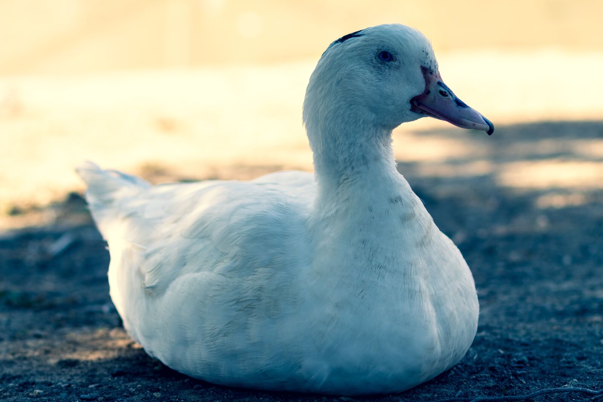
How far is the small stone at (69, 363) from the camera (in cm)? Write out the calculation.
Opposite edges: (56, 364), (79, 361)
Physical size ≈ 12.6 cm
Size in the image = sqrt((79 - 56)^2 + (364 - 361)^2) = 23 px
Focal length ≈ 670 px
Distance from the camera = focal length * physical size / size in the image = 670 * 12.6 / 23 = 367.0 cm
